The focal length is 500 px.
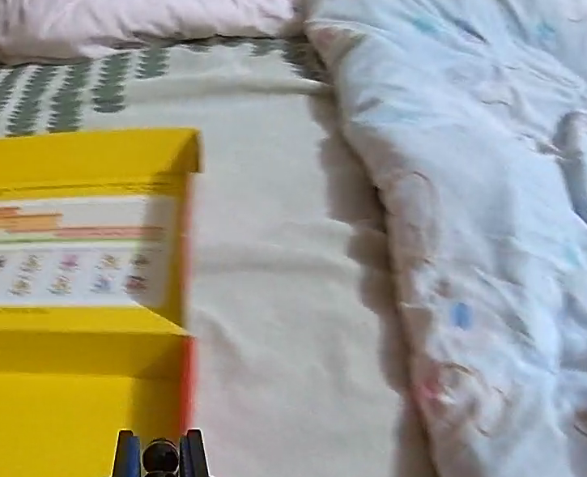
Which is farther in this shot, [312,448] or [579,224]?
[579,224]

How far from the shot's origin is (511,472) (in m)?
0.288

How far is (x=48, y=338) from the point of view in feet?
1.106

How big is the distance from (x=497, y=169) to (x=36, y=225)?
1.486 feet

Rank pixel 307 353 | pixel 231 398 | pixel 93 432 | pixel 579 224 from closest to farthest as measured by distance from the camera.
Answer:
pixel 93 432
pixel 231 398
pixel 307 353
pixel 579 224

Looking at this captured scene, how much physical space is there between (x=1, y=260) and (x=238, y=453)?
0.271 m

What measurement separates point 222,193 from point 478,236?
0.885 ft

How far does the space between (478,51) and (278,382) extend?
74.8 cm

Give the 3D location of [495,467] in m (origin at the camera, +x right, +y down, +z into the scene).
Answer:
(0.146, 0.142, 0.295)

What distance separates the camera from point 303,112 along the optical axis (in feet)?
2.274

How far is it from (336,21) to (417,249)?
47.9 cm

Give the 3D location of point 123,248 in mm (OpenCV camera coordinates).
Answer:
(-149, 7, 426)

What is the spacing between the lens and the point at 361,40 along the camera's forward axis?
0.696 metres

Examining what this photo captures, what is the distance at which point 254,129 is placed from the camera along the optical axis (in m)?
0.647

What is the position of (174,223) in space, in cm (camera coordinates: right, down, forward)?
(-11.2, -1.5, 46.6)

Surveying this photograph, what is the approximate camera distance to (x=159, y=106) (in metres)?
0.667

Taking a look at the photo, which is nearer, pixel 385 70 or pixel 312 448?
pixel 312 448

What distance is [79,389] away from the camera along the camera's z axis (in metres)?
0.353

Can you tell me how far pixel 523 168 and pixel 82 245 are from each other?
0.436 meters

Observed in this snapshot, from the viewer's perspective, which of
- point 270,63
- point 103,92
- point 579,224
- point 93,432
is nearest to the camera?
point 93,432

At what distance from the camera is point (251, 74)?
2.424 feet

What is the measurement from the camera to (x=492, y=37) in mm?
912

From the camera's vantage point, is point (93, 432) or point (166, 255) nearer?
point (93, 432)
